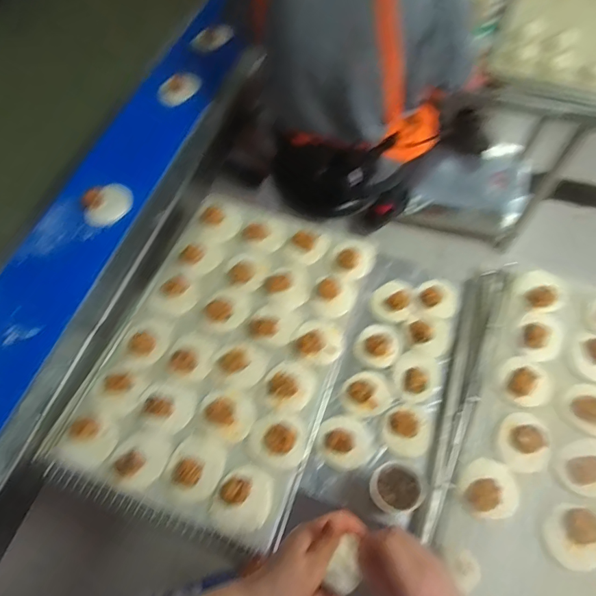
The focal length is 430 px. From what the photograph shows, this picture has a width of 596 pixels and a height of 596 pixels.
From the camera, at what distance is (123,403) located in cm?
73.9

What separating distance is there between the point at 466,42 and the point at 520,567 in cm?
92.5

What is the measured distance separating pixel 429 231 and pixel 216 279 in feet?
3.987

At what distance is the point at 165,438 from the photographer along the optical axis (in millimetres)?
712

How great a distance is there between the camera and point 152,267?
899 millimetres

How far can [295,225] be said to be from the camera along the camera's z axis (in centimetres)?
91.8

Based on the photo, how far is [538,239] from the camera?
187.8 cm

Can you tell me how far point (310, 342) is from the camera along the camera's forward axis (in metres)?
0.766

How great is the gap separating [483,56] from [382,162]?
431mm

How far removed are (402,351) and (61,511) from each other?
111.8cm

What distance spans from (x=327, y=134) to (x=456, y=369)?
22.68 inches

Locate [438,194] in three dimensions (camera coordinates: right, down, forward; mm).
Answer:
(593, -437, 1804)

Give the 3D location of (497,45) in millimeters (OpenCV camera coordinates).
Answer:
(546, -692, 1174)

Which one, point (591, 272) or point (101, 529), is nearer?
point (101, 529)

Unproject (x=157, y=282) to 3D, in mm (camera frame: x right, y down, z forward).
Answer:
(-285, -31, 866)

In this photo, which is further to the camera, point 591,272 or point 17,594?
point 591,272

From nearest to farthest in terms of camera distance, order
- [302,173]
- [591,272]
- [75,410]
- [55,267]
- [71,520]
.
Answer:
[75,410] < [55,267] < [302,173] < [71,520] < [591,272]

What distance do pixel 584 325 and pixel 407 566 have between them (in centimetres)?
59.6

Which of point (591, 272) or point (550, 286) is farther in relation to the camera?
point (591, 272)

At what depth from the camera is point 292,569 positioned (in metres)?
0.412

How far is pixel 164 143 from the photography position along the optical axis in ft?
3.507

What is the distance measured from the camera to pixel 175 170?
0.995 m

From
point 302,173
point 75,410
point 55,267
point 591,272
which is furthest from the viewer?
point 591,272
